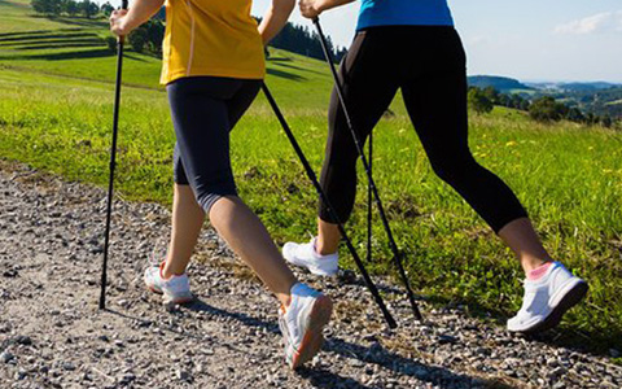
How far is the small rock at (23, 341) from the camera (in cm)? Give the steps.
Opposite edges: (14, 338), (32, 342)
Real size ≈ 9.9 cm
Size in the image = √((32 - 14)² + (342 - 338)²) = 18 px
Focal length ≈ 660 px
Depth = focal length × real size / size in the image = 660 × 9.9 / 18 = 363.0 cm
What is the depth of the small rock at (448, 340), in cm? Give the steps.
Opposite edges: (436, 338), (456, 338)
Real size ≈ 11.9 cm
Size in the image = 456 - 436 = 20 px
Depth = focal length × real size / size in the image = 660 × 11.9 / 20 = 392.7 cm
